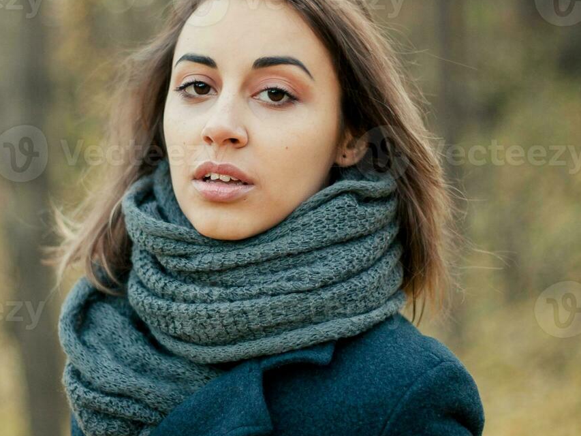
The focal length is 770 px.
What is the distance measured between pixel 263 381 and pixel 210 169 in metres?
0.49

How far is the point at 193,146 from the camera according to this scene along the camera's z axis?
179cm

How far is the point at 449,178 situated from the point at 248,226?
212 inches

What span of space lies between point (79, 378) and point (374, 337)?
2.29ft

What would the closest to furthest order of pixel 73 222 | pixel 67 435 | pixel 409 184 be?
1. pixel 409 184
2. pixel 73 222
3. pixel 67 435

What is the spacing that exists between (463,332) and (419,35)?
354cm

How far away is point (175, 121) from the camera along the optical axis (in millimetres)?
1843

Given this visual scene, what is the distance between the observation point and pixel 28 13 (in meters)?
5.34

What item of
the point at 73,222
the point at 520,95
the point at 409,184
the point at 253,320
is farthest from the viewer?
the point at 520,95

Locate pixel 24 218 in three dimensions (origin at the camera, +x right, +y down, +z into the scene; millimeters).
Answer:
(-1880, 4, 5370)

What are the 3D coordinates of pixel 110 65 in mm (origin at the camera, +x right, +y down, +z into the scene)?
(-1608, -1360, 6774)

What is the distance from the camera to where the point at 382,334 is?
1.75 meters

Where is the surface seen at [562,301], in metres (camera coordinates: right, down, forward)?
(3.13, 0.95, 9.18)

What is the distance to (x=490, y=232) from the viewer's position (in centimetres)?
983

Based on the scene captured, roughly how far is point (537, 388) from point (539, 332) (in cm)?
116

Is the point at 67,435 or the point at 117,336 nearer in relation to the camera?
the point at 117,336

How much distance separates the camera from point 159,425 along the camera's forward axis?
1.75 metres

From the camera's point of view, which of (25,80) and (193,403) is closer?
(193,403)

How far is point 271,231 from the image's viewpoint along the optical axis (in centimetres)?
175

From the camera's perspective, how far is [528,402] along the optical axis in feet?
27.0

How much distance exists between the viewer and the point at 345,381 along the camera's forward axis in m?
1.67

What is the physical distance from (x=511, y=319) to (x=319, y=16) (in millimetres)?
8910
